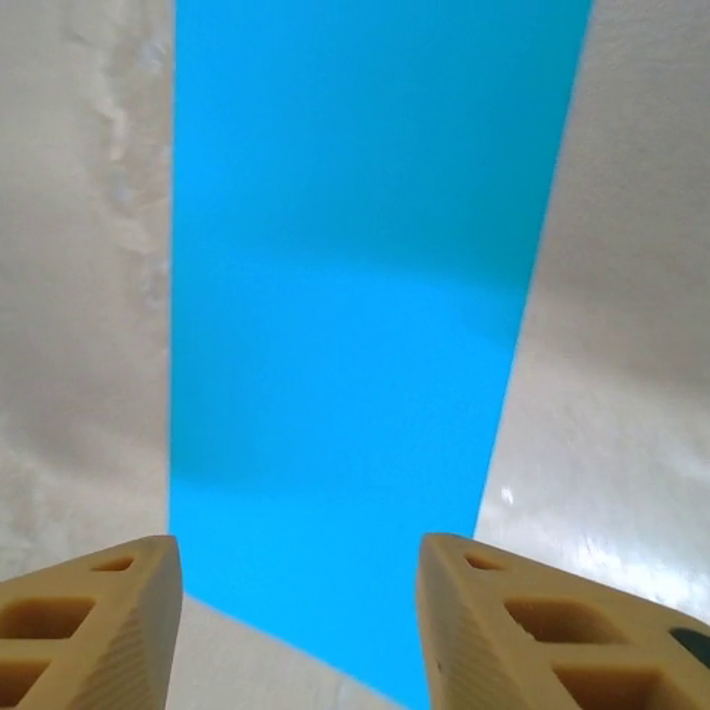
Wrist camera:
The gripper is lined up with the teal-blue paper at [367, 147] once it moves 0.015 m to the right and 0.054 m up.
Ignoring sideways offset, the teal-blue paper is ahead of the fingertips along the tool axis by 0.071 m.
